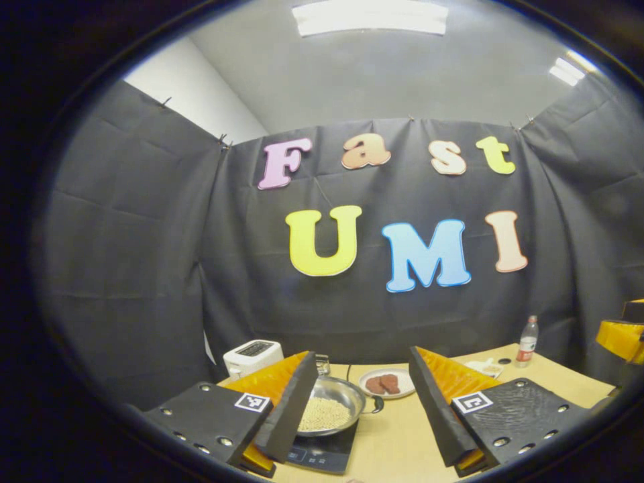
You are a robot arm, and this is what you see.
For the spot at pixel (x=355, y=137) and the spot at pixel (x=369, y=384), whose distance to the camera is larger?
spot at pixel (x=355, y=137)
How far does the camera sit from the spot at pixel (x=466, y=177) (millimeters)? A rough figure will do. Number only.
849
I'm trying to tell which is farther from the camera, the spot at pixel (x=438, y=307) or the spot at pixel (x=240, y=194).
spot at pixel (x=240, y=194)
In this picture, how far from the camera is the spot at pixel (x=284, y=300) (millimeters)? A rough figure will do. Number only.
919
